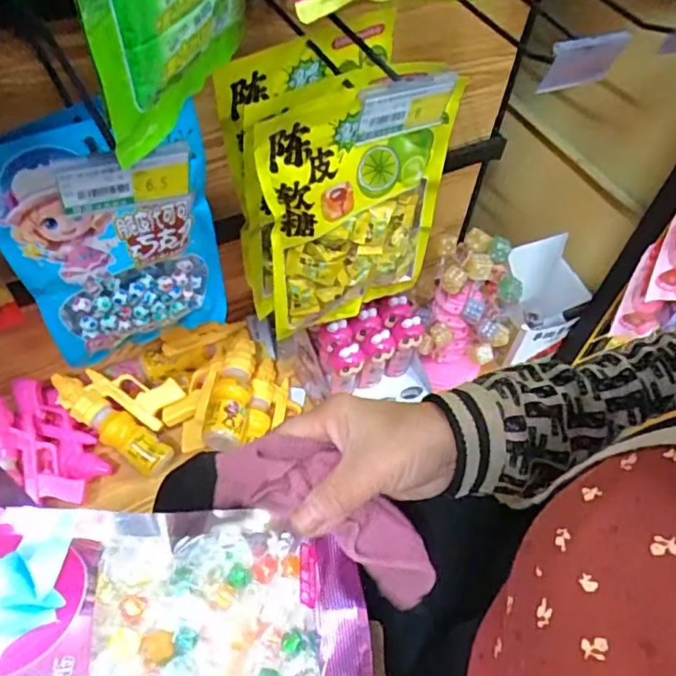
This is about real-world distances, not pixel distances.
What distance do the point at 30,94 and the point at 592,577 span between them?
0.592 metres

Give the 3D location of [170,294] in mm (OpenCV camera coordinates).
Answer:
(-160, -41, 559)

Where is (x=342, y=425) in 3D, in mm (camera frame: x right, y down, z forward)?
(3, 50, 330)

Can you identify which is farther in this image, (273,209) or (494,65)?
(494,65)

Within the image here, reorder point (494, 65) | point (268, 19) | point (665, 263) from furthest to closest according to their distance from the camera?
point (494, 65) > point (665, 263) > point (268, 19)

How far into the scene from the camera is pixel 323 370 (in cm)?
83.4

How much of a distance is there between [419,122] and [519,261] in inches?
19.30

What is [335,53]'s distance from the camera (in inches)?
21.67

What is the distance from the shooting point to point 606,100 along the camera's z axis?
0.779 metres

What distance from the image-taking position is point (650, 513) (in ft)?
0.663

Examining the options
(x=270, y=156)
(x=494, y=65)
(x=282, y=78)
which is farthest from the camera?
(x=494, y=65)

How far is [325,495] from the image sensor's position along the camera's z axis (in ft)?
1.021

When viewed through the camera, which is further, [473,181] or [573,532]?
[473,181]

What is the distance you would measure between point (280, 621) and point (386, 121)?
1.135 ft

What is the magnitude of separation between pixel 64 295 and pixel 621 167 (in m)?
0.796

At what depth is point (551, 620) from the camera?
0.661 ft

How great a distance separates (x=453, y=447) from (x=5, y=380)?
70.3 cm

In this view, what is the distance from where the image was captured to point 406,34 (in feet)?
2.301

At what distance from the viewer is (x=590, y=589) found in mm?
199

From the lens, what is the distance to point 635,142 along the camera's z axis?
0.829m

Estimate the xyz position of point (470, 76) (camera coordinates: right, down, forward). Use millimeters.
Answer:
(182, -359, 811)

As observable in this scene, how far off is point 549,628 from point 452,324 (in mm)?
681

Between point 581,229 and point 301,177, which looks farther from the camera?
point 581,229
